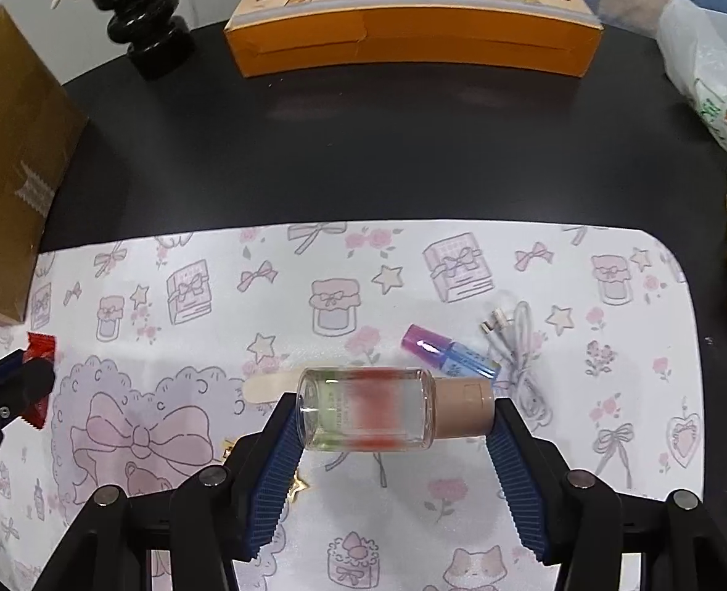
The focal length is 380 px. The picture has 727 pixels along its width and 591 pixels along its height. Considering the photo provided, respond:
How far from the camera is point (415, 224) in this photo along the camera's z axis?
24.7 centimetres

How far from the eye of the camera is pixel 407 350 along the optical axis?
22.1 centimetres

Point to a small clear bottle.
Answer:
(369, 409)

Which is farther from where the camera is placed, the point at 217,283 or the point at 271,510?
the point at 217,283

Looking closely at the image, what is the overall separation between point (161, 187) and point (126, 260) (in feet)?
0.230

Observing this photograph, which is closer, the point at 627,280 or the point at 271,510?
the point at 271,510

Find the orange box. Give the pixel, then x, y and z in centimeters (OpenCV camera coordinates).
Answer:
(412, 33), at (3.7, -22.7, 27.1)

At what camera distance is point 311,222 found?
25.7 cm

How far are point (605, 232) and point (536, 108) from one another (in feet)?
0.411

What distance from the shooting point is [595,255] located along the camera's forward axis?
0.227 m

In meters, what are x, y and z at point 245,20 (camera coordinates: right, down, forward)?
(-0.108, -0.239, 0.258)

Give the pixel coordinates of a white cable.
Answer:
(520, 348)

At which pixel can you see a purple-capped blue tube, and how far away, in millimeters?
(449, 351), 201 millimeters

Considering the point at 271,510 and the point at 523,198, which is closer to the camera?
the point at 271,510

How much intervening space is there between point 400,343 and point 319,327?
0.165 feet

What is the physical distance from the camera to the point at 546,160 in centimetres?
25.5

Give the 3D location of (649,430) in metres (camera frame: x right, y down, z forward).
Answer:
(0.184, 0.088, 0.184)

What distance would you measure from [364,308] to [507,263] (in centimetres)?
9.6

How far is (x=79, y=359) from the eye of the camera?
247 millimetres

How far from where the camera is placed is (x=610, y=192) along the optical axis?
24.2cm

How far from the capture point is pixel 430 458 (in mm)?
200
